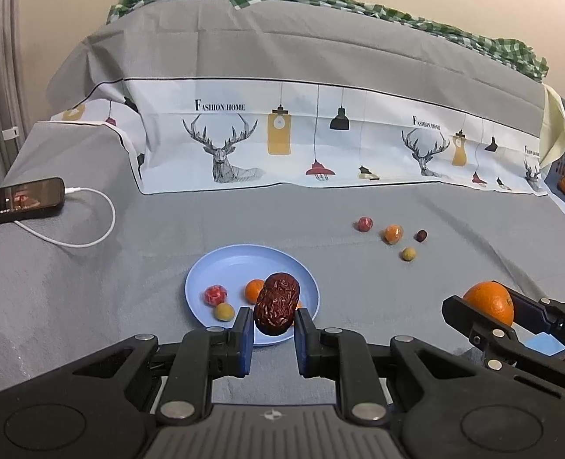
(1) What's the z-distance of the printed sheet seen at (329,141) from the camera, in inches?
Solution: 34 in.
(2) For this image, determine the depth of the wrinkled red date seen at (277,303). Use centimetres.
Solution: 15 cm.
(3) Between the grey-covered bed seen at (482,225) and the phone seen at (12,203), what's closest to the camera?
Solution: The phone.
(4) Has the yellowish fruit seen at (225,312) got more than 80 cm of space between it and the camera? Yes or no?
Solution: No.
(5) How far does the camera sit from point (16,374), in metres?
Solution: 0.20 m.
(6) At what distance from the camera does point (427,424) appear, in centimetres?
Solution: 5 cm.
